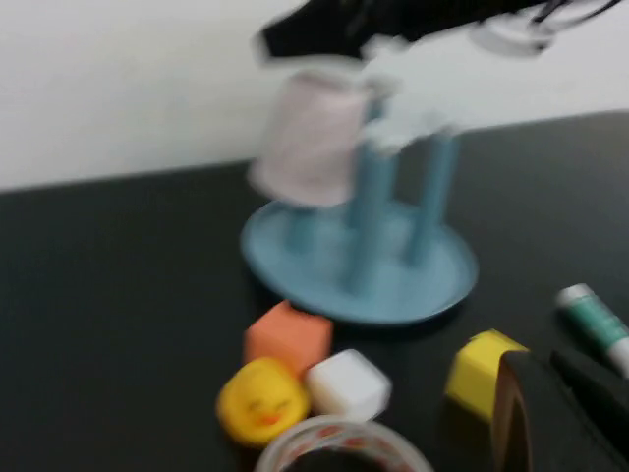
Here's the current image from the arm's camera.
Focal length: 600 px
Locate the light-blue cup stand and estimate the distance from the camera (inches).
<364, 294>, 18.8 inches
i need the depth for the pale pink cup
Approximately 17.3 inches.
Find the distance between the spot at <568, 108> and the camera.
37.1 inches from the camera.
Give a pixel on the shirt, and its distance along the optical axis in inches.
I can't see the shirt here.
